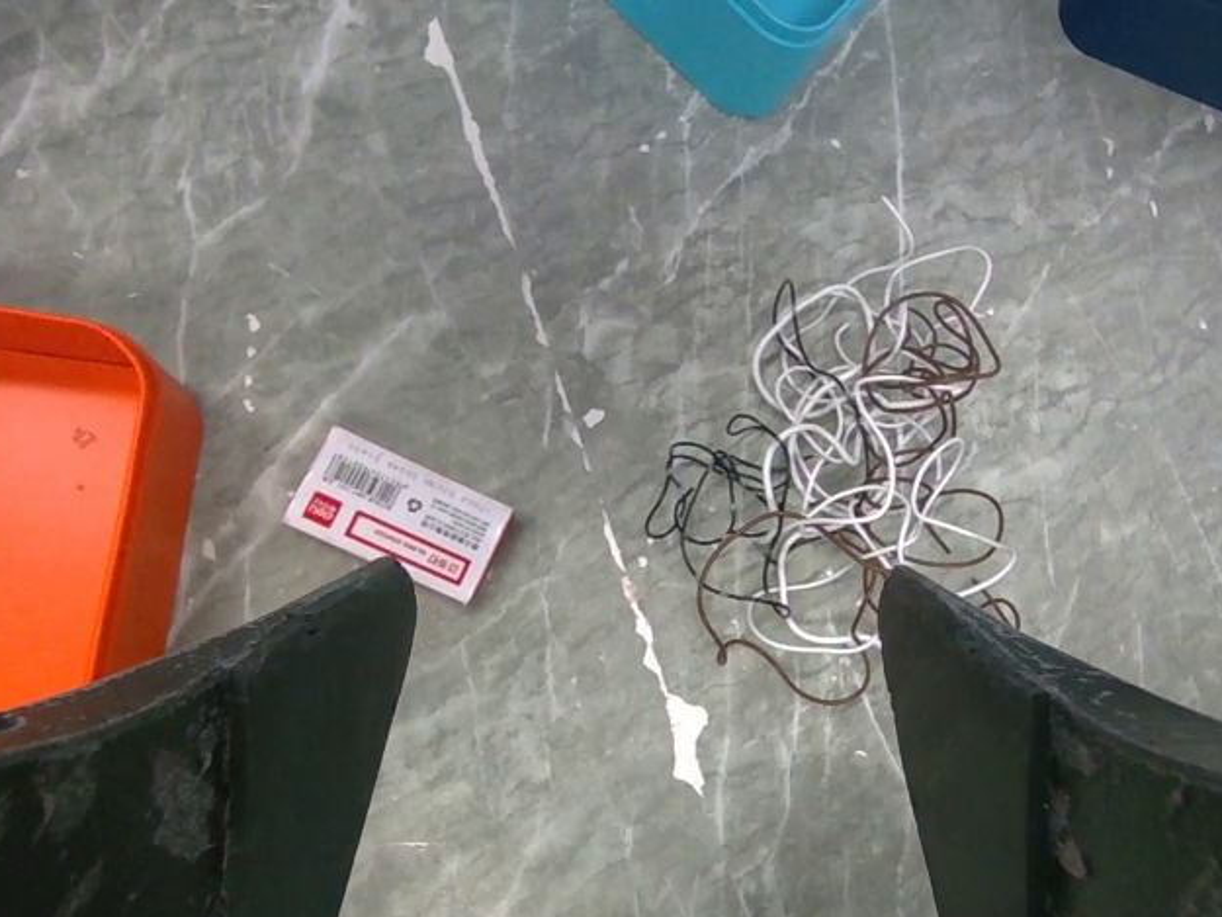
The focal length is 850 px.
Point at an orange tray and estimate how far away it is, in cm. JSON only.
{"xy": [26, 429], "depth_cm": 27.7}
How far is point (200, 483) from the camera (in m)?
0.291
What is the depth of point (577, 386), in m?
0.337
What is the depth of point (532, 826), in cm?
30.6
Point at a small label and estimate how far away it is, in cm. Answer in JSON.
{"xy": [378, 507], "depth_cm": 29.2}
